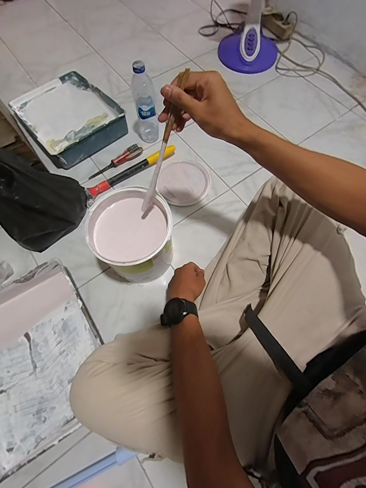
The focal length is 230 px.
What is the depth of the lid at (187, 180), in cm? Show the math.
Edges: (157, 183), (211, 183)
Actual size ≈ 17.4 cm
Size in pixels = 211 - 157 = 54 px
Depth = focal length × actual size / size in pixels = 230 × 17.4 / 54 = 74.1 cm
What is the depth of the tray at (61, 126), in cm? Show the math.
Edges: (33, 140), (108, 96)
Actual size ≈ 31.3 cm
Size in pixels = √((108 - 33)² + (140 - 96)²) = 87 px
Depth = focal length × actual size / size in pixels = 230 × 31.3 / 87 = 82.7 cm
